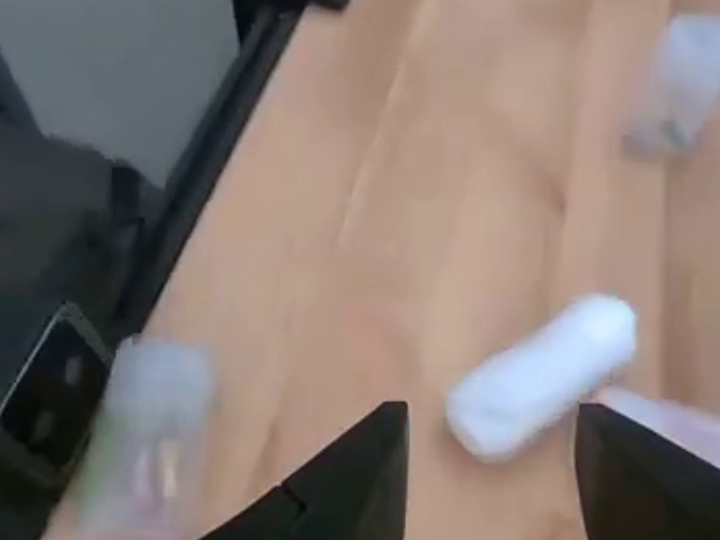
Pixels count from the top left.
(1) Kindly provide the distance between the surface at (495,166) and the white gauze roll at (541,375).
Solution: About 4.8 inches
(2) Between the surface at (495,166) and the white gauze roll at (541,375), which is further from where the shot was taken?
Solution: The surface at (495,166)
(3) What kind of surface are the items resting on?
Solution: They are resting on a light brown surface that looks like wood.
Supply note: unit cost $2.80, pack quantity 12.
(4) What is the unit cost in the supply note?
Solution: $2.80
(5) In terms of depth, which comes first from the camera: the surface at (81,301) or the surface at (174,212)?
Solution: The surface at (81,301)
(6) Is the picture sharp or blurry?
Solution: The picture is blurry, with little fine detail visible.
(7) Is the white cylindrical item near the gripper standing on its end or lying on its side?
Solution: It is lying on its side.
